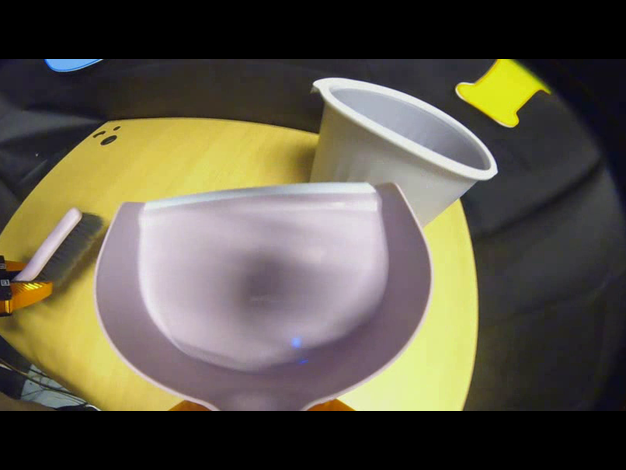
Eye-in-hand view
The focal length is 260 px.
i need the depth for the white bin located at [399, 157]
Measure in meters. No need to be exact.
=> 0.21m
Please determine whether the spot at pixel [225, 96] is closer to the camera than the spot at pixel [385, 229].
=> no
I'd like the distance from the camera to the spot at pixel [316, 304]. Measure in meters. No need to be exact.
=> 0.15m
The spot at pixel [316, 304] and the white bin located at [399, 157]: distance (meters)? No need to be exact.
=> 0.16m
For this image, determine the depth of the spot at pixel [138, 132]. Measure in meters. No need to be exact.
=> 0.54m
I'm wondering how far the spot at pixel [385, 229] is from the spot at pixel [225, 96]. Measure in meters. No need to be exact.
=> 0.58m
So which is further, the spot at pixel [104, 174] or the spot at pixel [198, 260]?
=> the spot at pixel [104, 174]
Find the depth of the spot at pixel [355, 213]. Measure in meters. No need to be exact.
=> 0.18m
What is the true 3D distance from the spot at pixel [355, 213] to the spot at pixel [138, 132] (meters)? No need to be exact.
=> 0.71m
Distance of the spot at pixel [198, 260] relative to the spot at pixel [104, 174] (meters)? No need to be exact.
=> 0.51m
